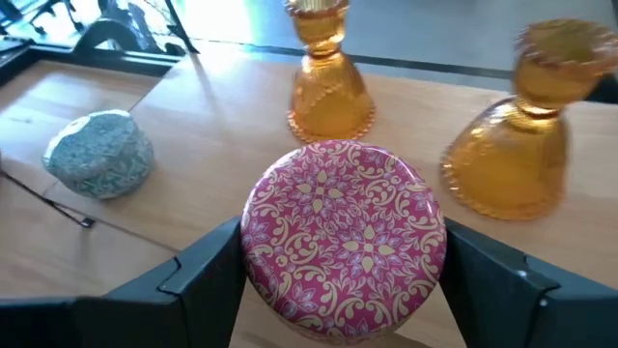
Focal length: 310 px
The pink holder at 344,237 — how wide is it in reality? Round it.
6 cm
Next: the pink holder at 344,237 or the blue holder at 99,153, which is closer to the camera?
the pink holder
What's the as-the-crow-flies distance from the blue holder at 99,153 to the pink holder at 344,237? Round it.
19 cm
